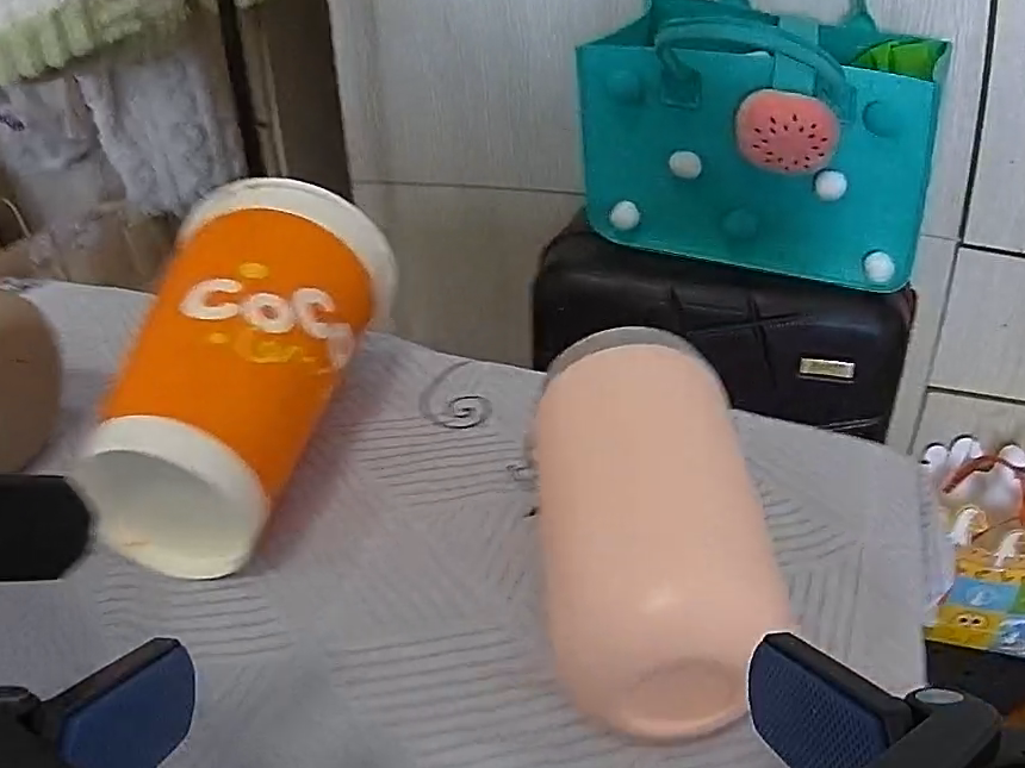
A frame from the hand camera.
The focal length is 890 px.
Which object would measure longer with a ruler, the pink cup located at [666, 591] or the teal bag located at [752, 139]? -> the teal bag
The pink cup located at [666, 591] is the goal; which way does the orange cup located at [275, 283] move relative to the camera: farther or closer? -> closer
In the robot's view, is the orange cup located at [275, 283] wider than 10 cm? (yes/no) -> no
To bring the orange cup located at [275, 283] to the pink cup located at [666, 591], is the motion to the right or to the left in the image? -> right
